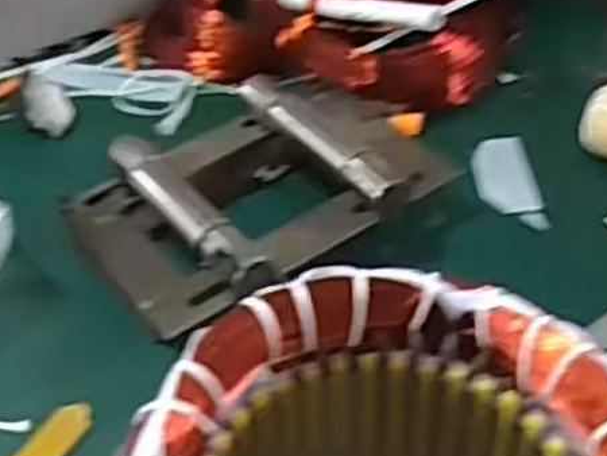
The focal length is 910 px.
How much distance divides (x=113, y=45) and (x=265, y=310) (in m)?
0.512

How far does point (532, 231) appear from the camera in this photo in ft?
1.760

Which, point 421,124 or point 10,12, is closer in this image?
point 421,124

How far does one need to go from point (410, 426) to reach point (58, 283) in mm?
267

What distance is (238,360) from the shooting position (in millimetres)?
254

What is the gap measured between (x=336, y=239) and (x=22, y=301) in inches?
7.37

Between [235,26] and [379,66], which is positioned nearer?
[379,66]

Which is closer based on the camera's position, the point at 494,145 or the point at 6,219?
the point at 6,219

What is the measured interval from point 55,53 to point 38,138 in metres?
0.107

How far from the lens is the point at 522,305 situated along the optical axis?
0.256 m

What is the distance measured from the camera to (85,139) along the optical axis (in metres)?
0.633

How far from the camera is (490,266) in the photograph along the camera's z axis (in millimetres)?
514

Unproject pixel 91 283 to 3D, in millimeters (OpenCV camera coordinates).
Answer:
(-128, 34, 540)

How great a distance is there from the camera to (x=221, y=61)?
2.357 feet

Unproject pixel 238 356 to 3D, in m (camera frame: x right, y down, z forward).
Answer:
(-0.018, 0.036, 0.254)

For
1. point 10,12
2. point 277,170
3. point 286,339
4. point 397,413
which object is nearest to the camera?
point 286,339

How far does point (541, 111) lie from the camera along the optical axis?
615 mm

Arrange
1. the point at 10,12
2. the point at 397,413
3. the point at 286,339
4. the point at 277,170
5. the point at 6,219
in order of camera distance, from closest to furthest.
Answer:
the point at 286,339, the point at 397,413, the point at 6,219, the point at 277,170, the point at 10,12

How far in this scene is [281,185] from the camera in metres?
0.582

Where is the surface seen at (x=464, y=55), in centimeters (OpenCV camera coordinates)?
(11.0, -11.8, 63.8)

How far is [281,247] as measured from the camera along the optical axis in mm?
486

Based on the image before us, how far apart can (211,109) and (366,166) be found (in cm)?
22.2

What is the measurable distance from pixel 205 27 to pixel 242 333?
1.634 feet
